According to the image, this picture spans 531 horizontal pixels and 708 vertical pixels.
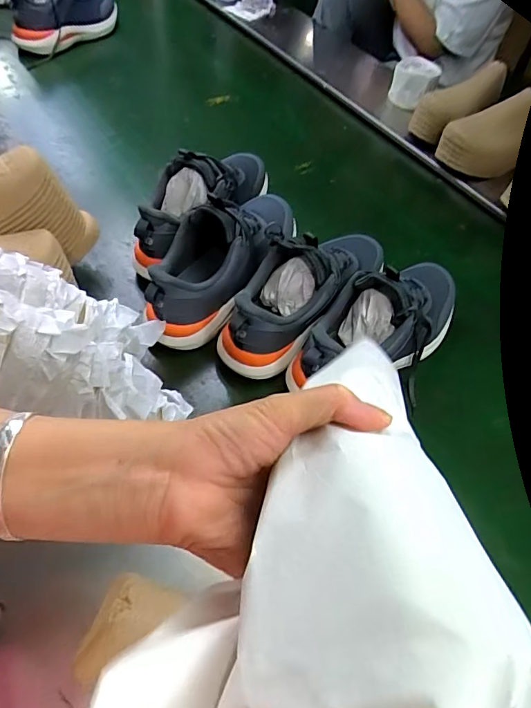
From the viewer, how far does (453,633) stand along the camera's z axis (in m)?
0.141

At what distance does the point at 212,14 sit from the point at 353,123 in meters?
0.696

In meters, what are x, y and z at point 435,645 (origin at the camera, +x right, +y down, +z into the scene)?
(0.051, 0.087, 0.140)

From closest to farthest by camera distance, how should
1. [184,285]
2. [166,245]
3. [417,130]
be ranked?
[184,285] < [166,245] < [417,130]

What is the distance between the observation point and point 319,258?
0.578 m

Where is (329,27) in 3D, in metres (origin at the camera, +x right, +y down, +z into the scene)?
(0.202, -1.032, 1.477)

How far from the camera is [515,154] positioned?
959 mm

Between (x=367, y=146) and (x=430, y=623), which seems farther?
(x=367, y=146)

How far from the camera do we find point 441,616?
14.7 centimetres

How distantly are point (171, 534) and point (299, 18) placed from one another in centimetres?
173.3

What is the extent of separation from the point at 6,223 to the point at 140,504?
1.663ft

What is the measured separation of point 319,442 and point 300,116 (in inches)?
42.75

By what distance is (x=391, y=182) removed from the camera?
1.075 m

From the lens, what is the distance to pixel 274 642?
0.527 ft

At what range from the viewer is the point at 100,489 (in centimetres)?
20.9

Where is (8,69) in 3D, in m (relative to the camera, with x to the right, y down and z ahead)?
(-0.595, -0.659, 1.082)

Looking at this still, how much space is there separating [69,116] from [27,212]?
567 mm

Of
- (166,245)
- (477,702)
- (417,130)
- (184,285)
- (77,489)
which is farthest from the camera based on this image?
(417,130)

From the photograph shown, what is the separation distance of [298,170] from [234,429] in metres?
0.883

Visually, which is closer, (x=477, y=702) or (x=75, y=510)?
(x=477, y=702)

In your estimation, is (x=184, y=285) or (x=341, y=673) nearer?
(x=341, y=673)

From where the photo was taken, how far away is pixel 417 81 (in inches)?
44.20

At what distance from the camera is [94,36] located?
1.248 metres
